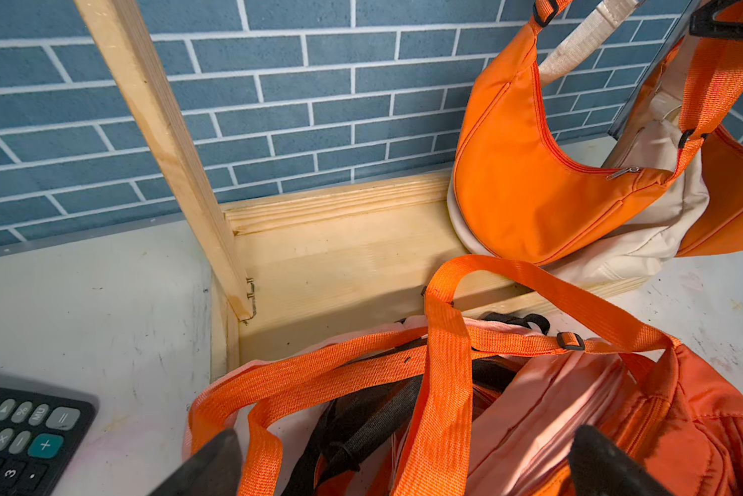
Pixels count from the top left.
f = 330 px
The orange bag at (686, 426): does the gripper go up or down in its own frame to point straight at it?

down

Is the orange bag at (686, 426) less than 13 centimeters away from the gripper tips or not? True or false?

false

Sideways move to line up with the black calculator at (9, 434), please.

left by 35.0 centimeters

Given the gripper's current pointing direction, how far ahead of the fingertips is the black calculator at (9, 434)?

12.9 centimeters

